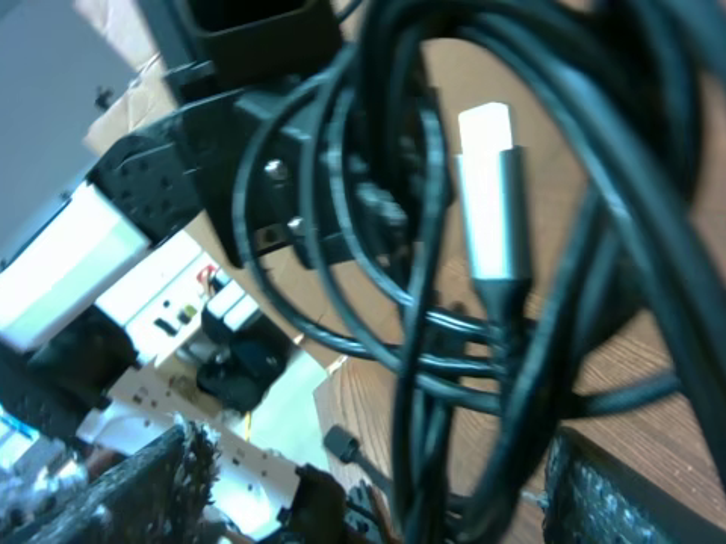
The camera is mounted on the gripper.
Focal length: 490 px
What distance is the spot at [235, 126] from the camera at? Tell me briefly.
Roughly 16.8 centimeters.
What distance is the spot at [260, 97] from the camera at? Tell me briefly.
Roughly 16.0 centimeters.
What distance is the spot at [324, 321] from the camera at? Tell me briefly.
Roughly 103.8 centimeters.
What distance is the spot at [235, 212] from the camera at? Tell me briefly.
Roughly 18.4 centimeters.
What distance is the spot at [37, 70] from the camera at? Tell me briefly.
Roughly 390.6 centimeters.
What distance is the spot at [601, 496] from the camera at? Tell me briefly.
Roughly 7.0 centimeters.
